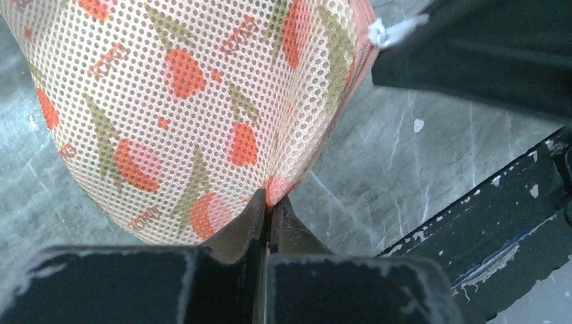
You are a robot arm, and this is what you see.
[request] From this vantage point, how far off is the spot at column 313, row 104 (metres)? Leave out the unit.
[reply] 0.114
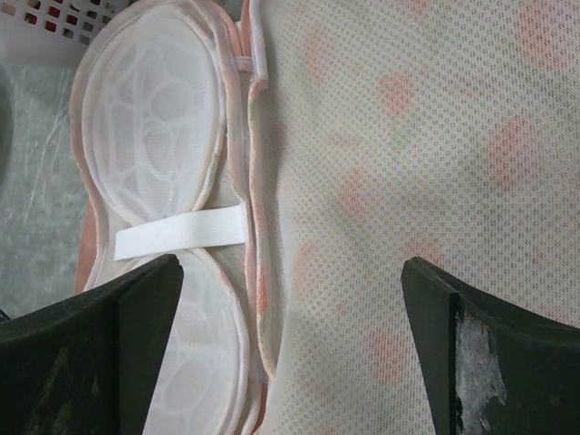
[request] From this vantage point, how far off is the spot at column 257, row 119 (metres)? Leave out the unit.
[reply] 0.228
